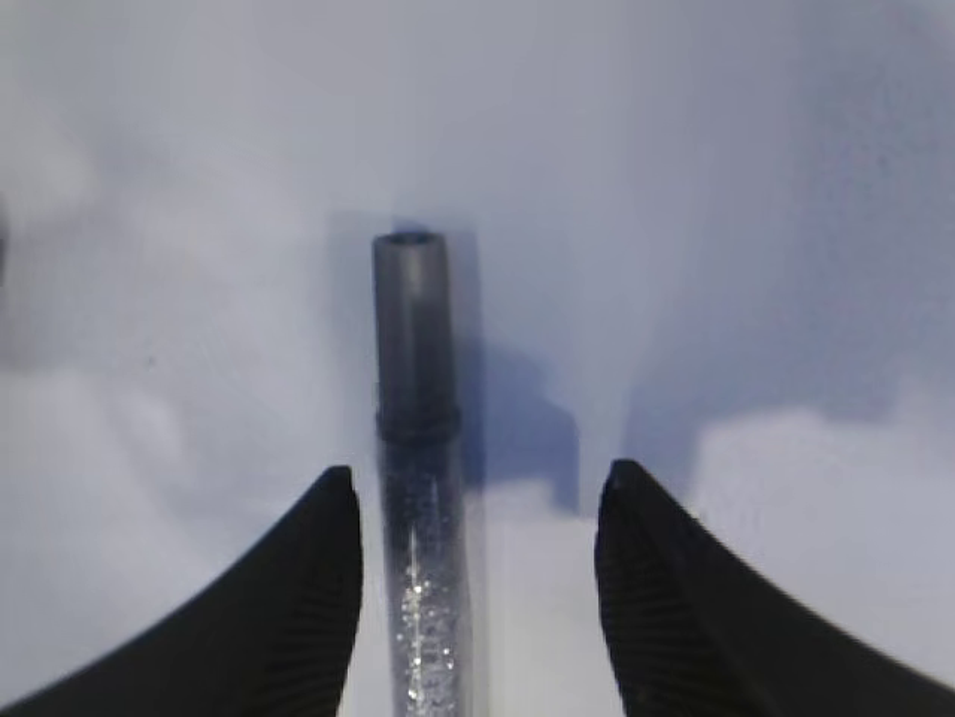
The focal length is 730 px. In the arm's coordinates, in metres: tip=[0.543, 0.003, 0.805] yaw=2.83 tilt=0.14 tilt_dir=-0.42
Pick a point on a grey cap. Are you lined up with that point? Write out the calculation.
Grey cap: pixel (415, 336)
Going straight down, the gripper lands at: (474, 478)
Gap right in the image ≈ -0.009 m
Gap up in the image ≈ 0.025 m
Image right, in the arm's axes = (cos(yaw), sin(yaw)) = (cos(2.83), sin(2.83)) = (-0.952, 0.307)
Image up, in the arm's axes = (-sin(yaw), cos(yaw)) = (-0.307, -0.952)
Move = gap right × image right + gap up × image up = -0.009 × (-0.952, 0.307) + 0.025 × (-0.307, -0.952) = (0.001, -0.027) m
Target = tip + move = (0.543, 0.003) + (0.001, -0.027) = (0.544, -0.024) m
Distance to move = √(0.001² + (-0.027)²) = 0.027 m
Lined up (within 0.02 m)? 0.027 ≥ 0.02, so no
